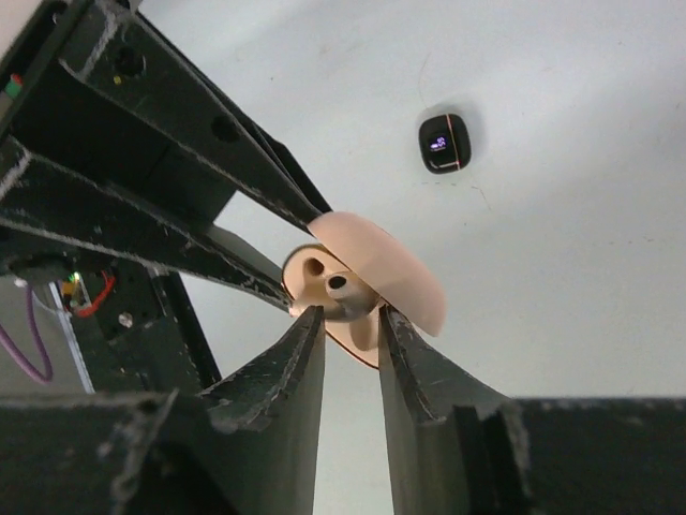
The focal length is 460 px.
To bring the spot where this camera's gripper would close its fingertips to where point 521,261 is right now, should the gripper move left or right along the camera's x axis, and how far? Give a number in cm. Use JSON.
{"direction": "right", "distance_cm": 16.0}

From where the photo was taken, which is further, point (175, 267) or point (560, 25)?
point (560, 25)

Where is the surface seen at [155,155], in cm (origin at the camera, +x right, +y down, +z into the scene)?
(-6.1, -3.3, 15.1)

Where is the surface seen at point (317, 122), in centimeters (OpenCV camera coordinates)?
(-2.5, -13.6, 46.7)

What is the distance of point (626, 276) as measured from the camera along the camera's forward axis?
1.303 feet

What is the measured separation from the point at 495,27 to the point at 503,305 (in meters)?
0.264

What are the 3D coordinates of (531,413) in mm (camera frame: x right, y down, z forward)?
(14, 12, 34)

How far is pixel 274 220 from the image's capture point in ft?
1.538

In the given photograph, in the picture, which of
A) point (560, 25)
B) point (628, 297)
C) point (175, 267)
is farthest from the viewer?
point (560, 25)

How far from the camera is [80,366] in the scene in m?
0.500

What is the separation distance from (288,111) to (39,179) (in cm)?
37.7

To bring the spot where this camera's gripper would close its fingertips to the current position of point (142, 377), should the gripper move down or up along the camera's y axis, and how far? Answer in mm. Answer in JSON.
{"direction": "down", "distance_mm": 107}

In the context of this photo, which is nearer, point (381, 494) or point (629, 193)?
point (629, 193)

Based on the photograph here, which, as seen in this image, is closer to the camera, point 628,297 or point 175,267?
point 175,267

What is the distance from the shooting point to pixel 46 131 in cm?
12.5

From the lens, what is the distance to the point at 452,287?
0.428m

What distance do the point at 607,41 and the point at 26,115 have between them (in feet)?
1.530

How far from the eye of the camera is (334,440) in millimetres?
442

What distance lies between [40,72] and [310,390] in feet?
0.342

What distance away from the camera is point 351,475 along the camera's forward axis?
1.433 ft

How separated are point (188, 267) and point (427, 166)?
1.048ft

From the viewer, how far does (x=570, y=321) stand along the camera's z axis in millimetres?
404

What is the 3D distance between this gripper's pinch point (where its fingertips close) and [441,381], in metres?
0.067

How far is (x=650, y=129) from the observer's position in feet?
1.317

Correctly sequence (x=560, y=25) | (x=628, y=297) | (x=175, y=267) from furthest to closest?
(x=560, y=25), (x=628, y=297), (x=175, y=267)

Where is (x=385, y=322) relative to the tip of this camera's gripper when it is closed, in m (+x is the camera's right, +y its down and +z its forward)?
(0.008, -0.001, -0.027)

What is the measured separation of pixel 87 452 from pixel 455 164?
420 mm
